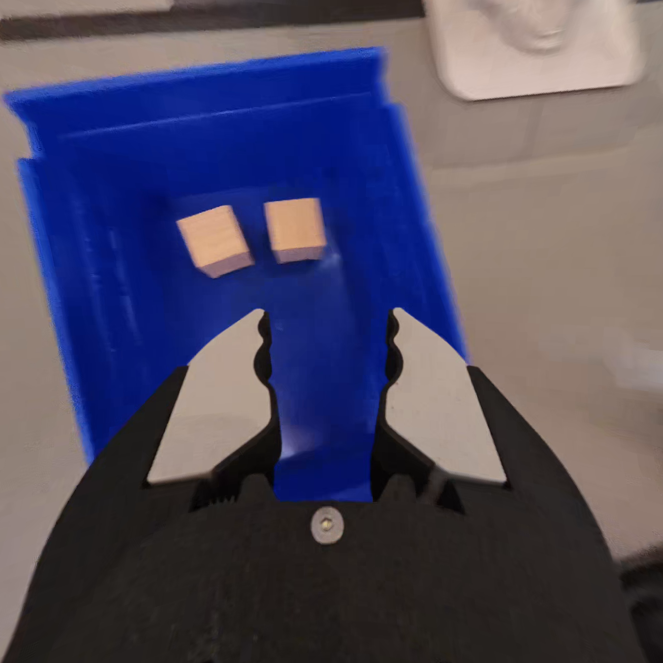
Question: nearer the camera? the surface at <134, 116> or the surface at <159, 229>
Answer: Comparing the surface at <134, 116> and the surface at <159, 229>, the smaller distance from the camera belongs to the surface at <134, 116>.

Question: Next: depth of the surface at <494, 128> minus depth of the surface at <226, 403>.
Answer: From the camera, the surface at <494, 128> is more distant than the surface at <226, 403> by 210 millimetres.

Question: Need to know the nearer one: the surface at <398, 403> or the blue bin at <107, 251>.
Answer: Between the surface at <398, 403> and the blue bin at <107, 251>, the one closer to the camera is the surface at <398, 403>.

Question: Tell me how far into the scene the surface at <33, 37> sits, measured from the camera.
Answer: The image puts the surface at <33, 37> at a depth of 243 millimetres.

Question: Please report the distance between the lens and the surface at <111, 484>.
Answer: The surface at <111, 484> sits 59 millimetres from the camera.

